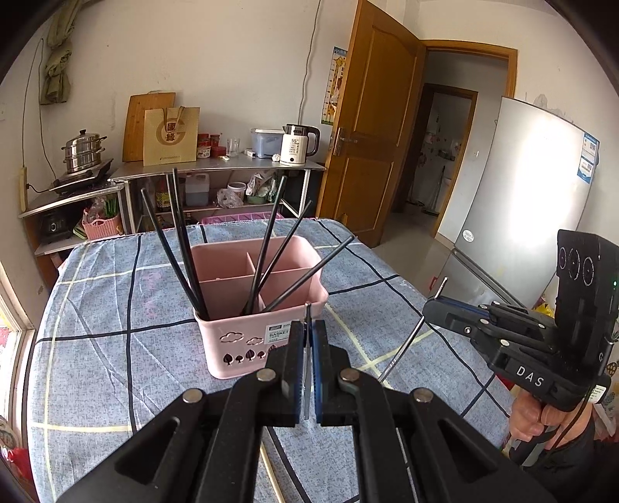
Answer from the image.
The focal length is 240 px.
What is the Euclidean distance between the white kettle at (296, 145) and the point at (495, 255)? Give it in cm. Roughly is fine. 111 centimeters or so.
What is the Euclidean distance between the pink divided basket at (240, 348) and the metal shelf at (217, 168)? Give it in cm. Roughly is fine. 103 centimeters or so.
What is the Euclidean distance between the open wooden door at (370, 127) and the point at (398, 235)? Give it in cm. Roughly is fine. 147 centimeters or so.
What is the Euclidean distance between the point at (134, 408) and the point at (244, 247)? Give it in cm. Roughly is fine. 25 centimeters or so.
